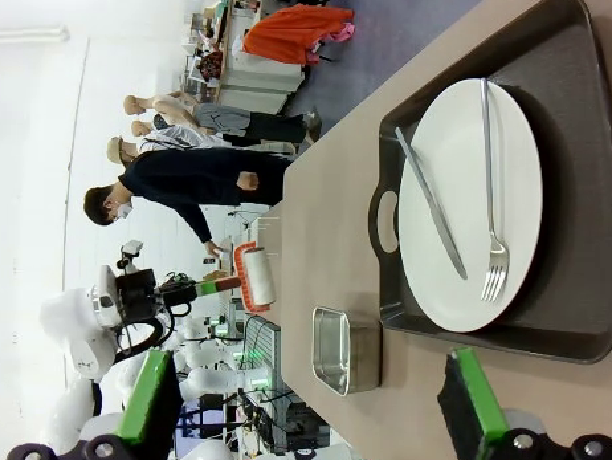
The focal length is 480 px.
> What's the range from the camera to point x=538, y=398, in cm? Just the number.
37.2
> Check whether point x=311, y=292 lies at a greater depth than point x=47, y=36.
No
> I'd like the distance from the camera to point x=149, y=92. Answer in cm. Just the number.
443.2
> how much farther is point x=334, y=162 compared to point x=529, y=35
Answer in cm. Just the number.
57.7
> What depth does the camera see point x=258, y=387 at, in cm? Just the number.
228.3
